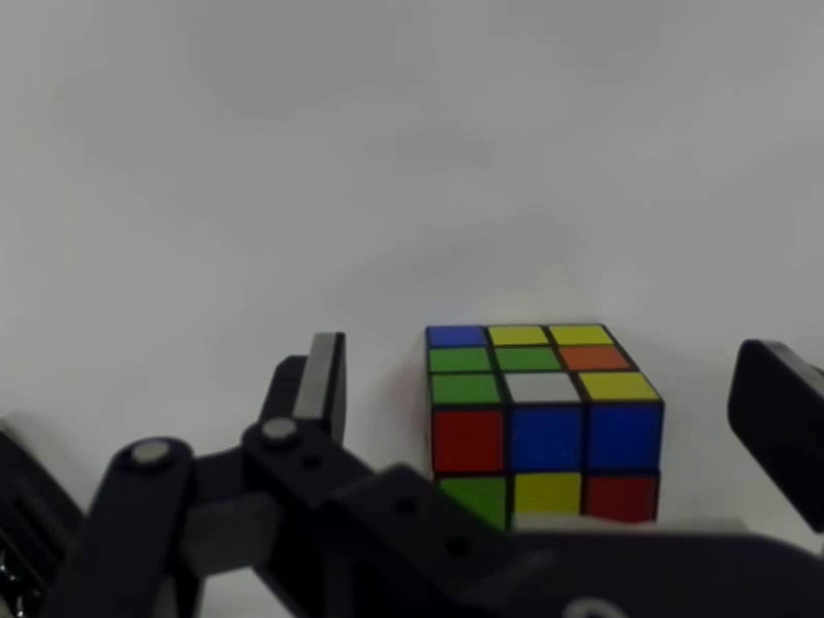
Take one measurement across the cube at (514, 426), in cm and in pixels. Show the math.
True span ≈ 5.3 cm
Edges: (429, 428), (663, 423)
Apparent span = √((663 - 429)² + (428 - 423)²) = 234 px
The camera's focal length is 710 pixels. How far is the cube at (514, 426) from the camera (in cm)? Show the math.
Distance from the camera = focal length × true span / apparent span = 710 × 5.3 / 234 = 16.1 cm
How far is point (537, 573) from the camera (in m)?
0.077
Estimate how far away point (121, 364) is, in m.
0.215
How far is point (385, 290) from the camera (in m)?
0.207
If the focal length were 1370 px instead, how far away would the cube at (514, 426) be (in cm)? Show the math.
Distance from the camera = focal length × true span / apparent span = 1370 × 5.3 / 234 = 31.0 cm
